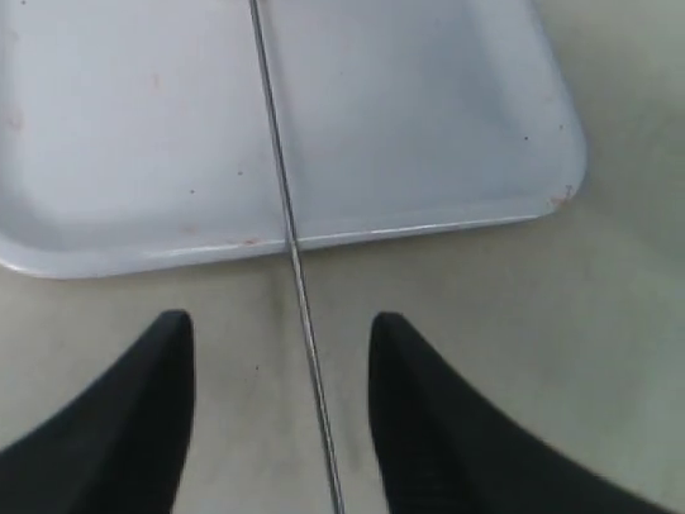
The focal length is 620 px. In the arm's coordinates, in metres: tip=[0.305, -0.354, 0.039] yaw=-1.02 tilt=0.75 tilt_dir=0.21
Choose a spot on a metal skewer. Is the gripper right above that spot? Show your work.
Metal skewer: pixel (337, 499)
Going straight down, the gripper lands at: (230, 369)
Gap right in the picture ≈ 0.028 m
Gap up in the picture ≈ -0.031 m
Picture right, in the arm's axes = (cos(yaw), sin(yaw)) = (cos(-1.02), sin(-1.02)) = (0.523, -0.852)
Picture up, in the arm's axes = (-sin(yaw), cos(yaw)) = (0.852, 0.523)
Move = gap right × picture right + gap up × picture up = 0.028 × (0.523, -0.852) + (-0.031) × (0.852, 0.523) = (-0.012, -0.040) m
New position = tip + move = (0.305, -0.354) + (-0.012, -0.040) = (0.293, -0.394) m
Length of the move = √((-0.012)² + (-0.040)²) = 0.042 m
Lined up (within 0.02 m)? 0.042 ≥ 0.02, so no
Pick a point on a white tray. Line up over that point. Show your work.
White tray: pixel (104, 147)
Going straight down, the gripper lands at: (230, 369)
Gap right in the picture ≈ -0.037 m
Gap up in the picture ≈ 0.058 m
Picture right, in the arm's axes = (cos(yaw), sin(yaw)) = (cos(-1.02), sin(-1.02)) = (0.523, -0.852)
Picture up, in the arm's axes = (-sin(yaw), cos(yaw)) = (0.852, 0.523)
Move = gap right × picture right + gap up × picture up = -0.037 × (0.523, -0.852) + 0.058 × (0.852, 0.523) = (0.030, 0.062) m
New position = tip + move = (0.305, -0.354) + (0.030, 0.062) = (0.335, -0.292) m
Length of the move = √(0.030² + 0.062²) = 0.069 m
Lined up before the move (within 0.02 m)? 0.069 ≥ 0.02, so no
